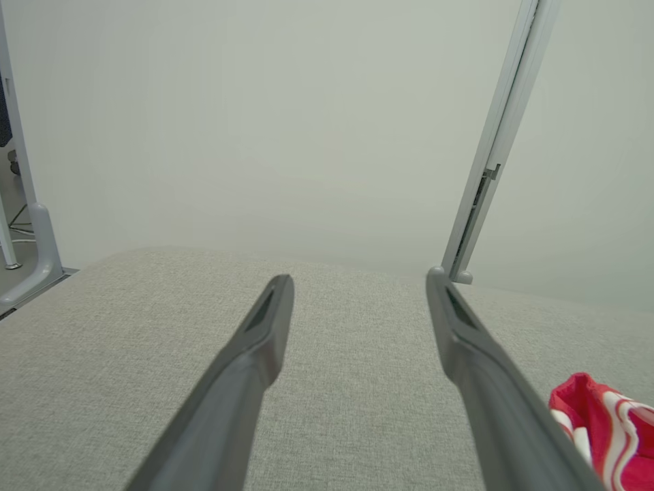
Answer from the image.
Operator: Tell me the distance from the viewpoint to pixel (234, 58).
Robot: 65.7 cm
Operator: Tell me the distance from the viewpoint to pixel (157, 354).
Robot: 26.9 cm
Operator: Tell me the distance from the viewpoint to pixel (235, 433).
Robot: 6.5 cm
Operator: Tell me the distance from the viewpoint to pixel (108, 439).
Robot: 20.3 cm
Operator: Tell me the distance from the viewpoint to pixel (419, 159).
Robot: 68.9 cm
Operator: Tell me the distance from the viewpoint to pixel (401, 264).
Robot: 78.2 cm
